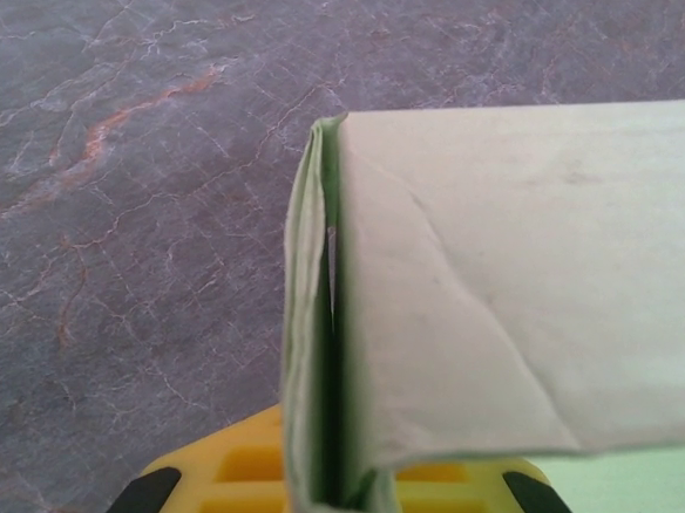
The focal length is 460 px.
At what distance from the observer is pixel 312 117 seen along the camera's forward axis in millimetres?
246

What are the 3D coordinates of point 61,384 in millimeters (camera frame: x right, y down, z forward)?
(-92, 42, 149)

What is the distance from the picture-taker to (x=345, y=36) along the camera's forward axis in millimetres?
290

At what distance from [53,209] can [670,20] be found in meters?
0.596

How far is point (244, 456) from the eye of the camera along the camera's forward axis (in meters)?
0.074

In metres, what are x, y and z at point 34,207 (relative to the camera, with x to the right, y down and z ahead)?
(-0.119, -0.019, 0.174)

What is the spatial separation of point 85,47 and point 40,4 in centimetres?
3.5

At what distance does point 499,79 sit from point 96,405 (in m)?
0.310

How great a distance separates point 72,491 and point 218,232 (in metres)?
0.103

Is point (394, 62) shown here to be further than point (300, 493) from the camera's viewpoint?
Yes

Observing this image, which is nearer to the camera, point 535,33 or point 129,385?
point 129,385

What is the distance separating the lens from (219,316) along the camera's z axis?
0.580ft

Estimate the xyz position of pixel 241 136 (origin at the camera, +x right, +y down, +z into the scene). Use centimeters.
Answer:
(-5.0, -5.9, 22.3)

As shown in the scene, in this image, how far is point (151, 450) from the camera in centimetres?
14.8

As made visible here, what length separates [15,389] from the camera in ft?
0.473

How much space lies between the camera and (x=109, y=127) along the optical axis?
20.2 centimetres

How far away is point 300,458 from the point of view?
6.7cm

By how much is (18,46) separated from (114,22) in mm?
48

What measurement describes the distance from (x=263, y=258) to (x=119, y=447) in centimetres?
8.7

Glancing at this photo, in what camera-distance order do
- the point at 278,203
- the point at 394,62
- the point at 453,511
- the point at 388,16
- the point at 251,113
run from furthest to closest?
the point at 388,16, the point at 394,62, the point at 251,113, the point at 278,203, the point at 453,511

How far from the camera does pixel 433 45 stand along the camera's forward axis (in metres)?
0.317

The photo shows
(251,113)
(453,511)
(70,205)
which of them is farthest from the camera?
(251,113)

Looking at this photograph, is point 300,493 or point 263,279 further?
point 263,279
